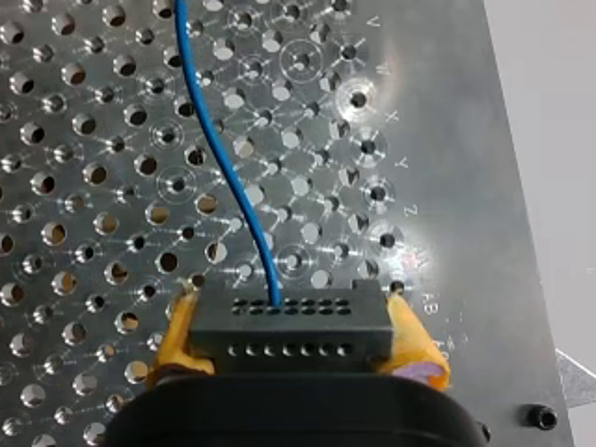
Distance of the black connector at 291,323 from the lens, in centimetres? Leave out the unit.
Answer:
10.4
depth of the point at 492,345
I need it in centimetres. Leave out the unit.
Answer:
23.7
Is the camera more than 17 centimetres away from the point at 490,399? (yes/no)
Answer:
Yes
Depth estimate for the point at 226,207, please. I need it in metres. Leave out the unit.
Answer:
0.226
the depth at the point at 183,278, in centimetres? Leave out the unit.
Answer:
22.3
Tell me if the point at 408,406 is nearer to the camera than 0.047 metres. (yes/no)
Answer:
No
